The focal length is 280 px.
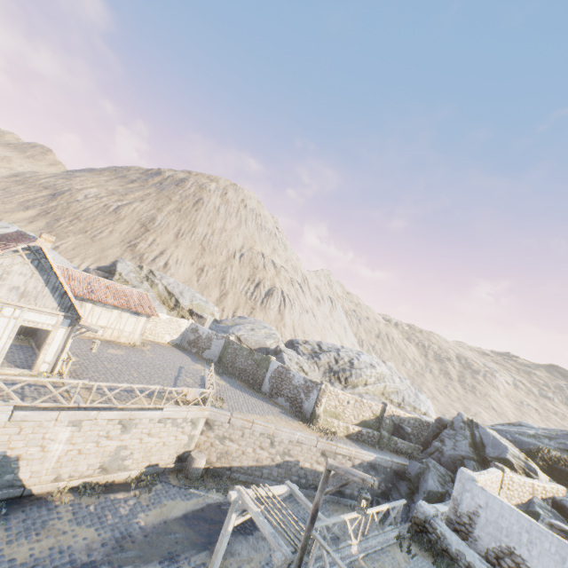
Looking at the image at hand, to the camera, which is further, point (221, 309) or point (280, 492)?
point (221, 309)

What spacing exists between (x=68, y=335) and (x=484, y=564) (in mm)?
19587

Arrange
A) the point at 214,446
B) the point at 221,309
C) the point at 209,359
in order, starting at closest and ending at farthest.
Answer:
the point at 214,446 < the point at 209,359 < the point at 221,309

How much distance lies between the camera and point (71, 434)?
463 inches

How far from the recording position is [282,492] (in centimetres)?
1215

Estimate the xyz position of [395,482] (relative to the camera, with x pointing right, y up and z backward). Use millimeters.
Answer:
(7684, -13685, -19594)

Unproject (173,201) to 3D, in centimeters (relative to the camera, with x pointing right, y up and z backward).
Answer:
(-2996, 2226, -7700)

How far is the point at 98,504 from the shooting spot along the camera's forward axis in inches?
462

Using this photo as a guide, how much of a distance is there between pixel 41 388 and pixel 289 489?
1175cm

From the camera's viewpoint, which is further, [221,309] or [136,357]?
[221,309]

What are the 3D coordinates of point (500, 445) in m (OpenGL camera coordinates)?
(14.51, -10.83, -18.98)

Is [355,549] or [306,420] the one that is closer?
[355,549]

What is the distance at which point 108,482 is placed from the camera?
13133mm

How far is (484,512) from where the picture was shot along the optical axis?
35.6 feet

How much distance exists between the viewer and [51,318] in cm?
1348

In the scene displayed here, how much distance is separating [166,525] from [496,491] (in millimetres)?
16373

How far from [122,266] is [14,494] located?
2880cm

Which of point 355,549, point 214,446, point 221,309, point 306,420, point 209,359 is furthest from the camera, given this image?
point 221,309

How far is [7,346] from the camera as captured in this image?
40.9 feet

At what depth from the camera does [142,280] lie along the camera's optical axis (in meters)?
35.1

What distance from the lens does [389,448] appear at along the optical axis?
22656mm

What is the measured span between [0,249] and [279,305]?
171ft

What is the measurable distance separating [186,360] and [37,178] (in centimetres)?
8358
